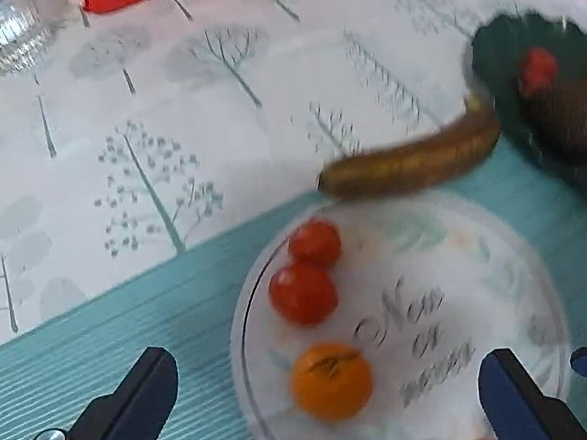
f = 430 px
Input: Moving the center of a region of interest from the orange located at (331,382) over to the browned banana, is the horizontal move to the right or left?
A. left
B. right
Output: B
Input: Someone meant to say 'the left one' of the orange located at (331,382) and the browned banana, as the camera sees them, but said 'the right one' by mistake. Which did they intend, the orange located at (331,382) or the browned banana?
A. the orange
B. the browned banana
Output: A
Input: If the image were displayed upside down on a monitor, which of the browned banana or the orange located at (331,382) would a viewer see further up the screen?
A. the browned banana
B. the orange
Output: B
